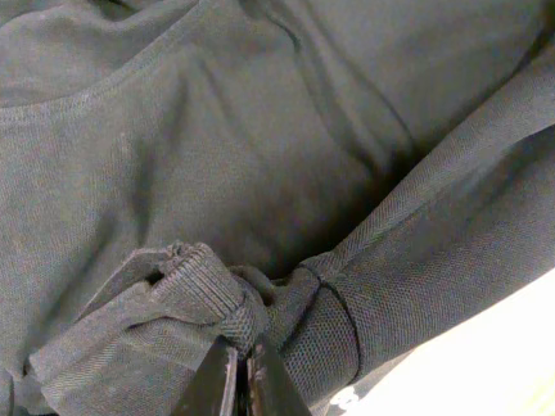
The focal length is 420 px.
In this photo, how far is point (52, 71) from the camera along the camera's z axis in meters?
0.195

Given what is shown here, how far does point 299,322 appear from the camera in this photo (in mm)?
178

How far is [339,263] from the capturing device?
19.1 cm

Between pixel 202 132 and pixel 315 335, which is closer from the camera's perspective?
pixel 315 335

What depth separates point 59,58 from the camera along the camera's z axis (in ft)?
0.643

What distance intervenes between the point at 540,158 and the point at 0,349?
0.265 metres

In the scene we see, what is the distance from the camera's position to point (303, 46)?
0.707ft

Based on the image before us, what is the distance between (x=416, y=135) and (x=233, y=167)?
9.7cm

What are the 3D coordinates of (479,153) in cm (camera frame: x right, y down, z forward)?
(9.3, -2.5, 20.0)

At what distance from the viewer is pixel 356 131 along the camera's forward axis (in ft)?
0.710

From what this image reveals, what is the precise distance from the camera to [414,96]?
0.732 feet

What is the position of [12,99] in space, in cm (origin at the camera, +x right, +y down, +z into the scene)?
(-12.7, -5.2, 18.9)

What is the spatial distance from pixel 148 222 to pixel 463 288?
0.488 feet

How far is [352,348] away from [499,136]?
0.391 ft

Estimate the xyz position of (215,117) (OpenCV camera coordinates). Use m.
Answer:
(-0.032, -0.046, 0.210)

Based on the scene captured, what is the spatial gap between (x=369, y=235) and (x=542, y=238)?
0.077m

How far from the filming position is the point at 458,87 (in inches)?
8.87

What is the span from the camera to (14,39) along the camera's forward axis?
191 millimetres

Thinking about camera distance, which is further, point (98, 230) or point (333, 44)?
point (333, 44)

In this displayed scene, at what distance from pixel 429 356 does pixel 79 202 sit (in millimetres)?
195

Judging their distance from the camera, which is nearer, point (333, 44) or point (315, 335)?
point (315, 335)
